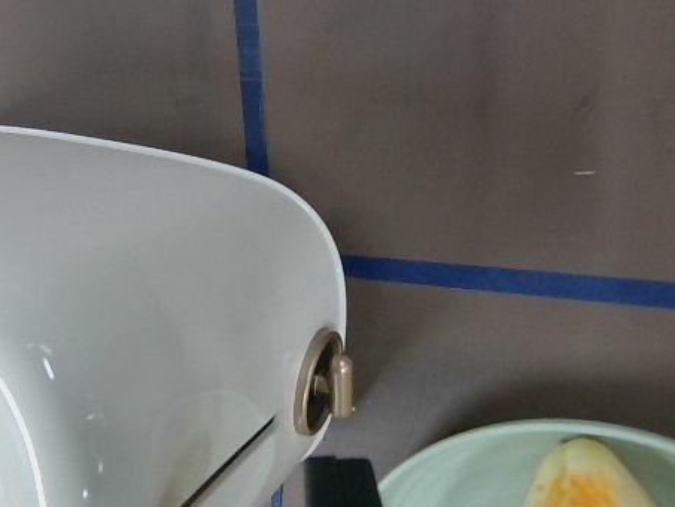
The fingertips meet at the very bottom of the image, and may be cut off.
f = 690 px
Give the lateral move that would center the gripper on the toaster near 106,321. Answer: Left: 5.3 cm
